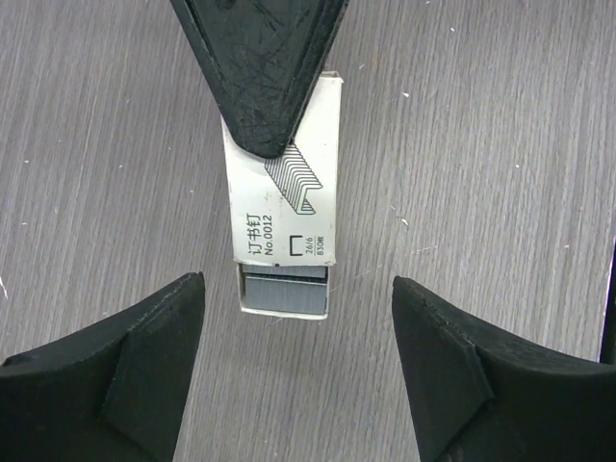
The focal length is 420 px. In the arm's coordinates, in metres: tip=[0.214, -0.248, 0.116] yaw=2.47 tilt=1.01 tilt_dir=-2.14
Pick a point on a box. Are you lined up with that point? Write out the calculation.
Box: at (283, 192)
Going straight down, the gripper lands at: (297, 283)
Gap right in the image ≈ 0.004 m
Gap up in the image ≈ 0.025 m
Image right, in the arm's axes = (cos(yaw), sin(yaw)) = (cos(2.47), sin(2.47)) = (-0.783, 0.622)
Image up, in the arm's axes = (-sin(yaw), cos(yaw)) = (-0.622, -0.783)
Move = gap right · image right + gap up · image up = 0.004 · (-0.783, 0.622) + 0.025 · (-0.622, -0.783) = (-0.019, -0.017) m
New position = tip + move = (0.214, -0.248) + (-0.019, -0.017) = (0.195, -0.265) m
Distance to move = √((-0.019)² + (-0.017)²) = 0.025 m
Lined up (within 0.02 m)? 0.025 ≥ 0.02, so no
